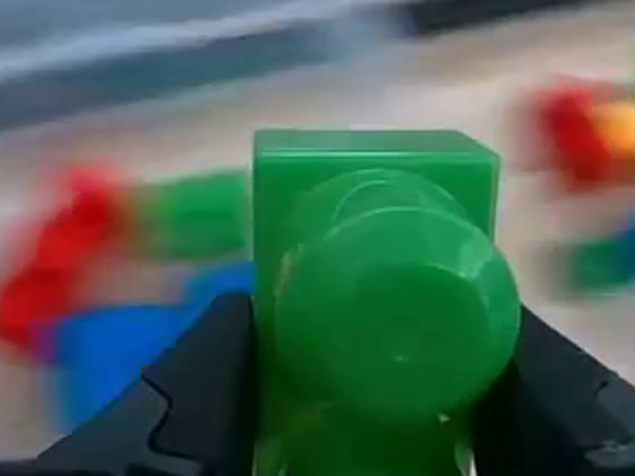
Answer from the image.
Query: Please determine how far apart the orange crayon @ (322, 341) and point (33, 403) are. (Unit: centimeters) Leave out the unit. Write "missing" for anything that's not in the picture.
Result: missing
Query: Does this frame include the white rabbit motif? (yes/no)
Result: No
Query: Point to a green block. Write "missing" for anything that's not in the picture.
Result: (379, 314)
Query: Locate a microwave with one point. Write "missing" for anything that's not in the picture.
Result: missing
